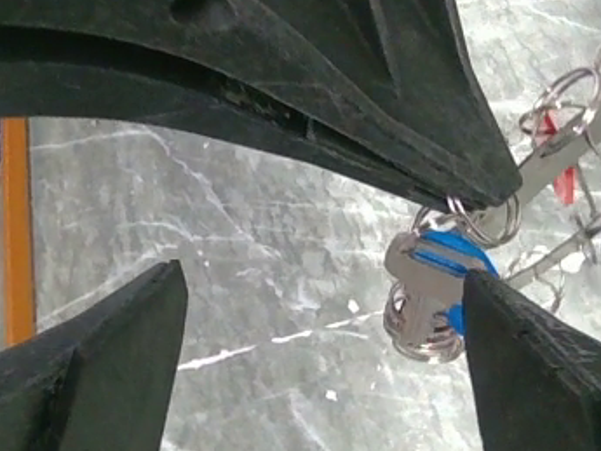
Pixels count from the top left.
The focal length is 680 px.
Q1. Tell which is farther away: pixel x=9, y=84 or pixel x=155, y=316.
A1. Pixel x=155, y=316.

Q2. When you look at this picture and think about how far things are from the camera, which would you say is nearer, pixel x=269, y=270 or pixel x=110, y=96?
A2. Pixel x=110, y=96.

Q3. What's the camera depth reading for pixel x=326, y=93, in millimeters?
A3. About 111 mm.

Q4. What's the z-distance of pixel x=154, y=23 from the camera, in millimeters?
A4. About 96 mm.

